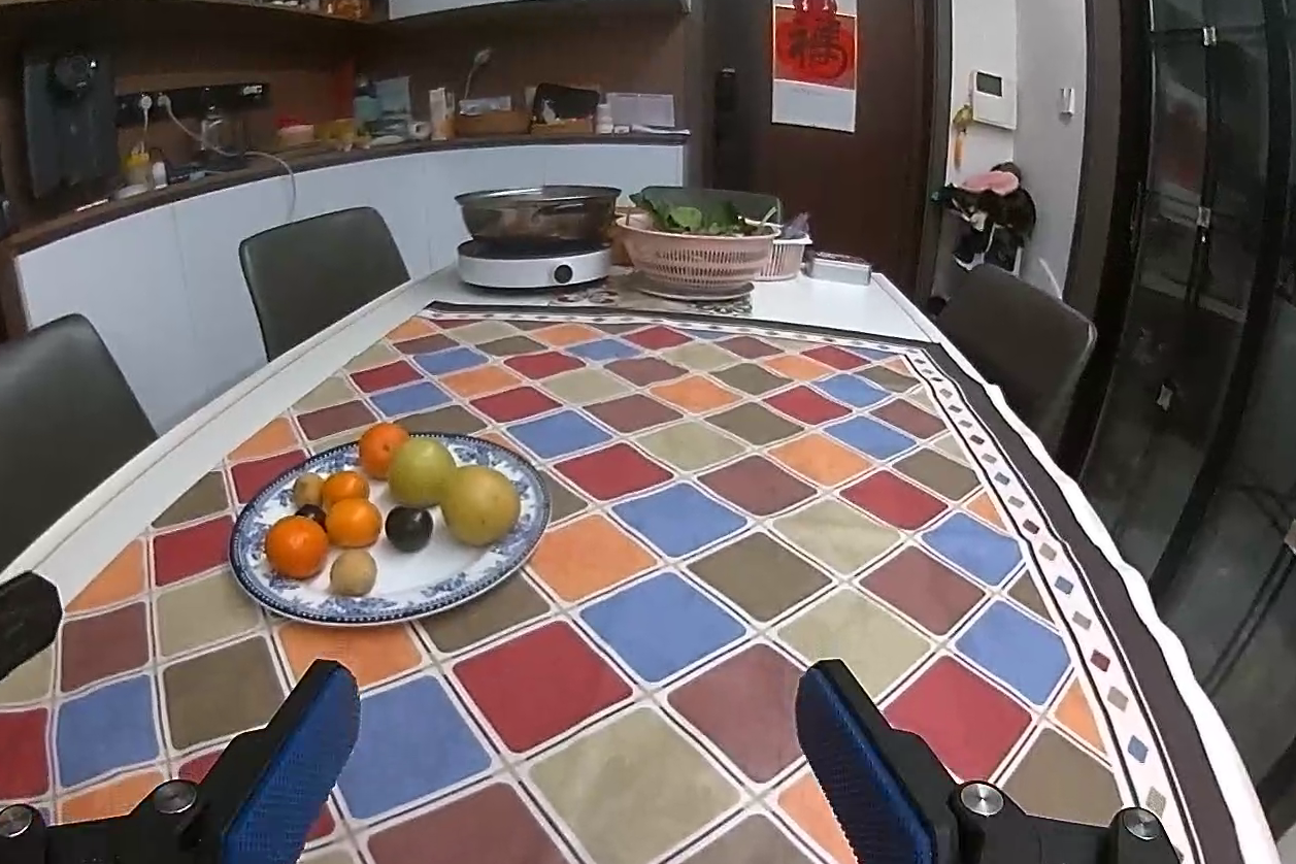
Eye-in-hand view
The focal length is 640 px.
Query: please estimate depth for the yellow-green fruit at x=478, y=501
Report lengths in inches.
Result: 14.9 in.
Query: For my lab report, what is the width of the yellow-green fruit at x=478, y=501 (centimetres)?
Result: 4.8 cm.
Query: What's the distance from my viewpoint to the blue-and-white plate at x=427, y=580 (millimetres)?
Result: 363 mm.
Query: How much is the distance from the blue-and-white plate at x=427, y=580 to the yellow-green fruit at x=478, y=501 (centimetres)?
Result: 5.6 cm.
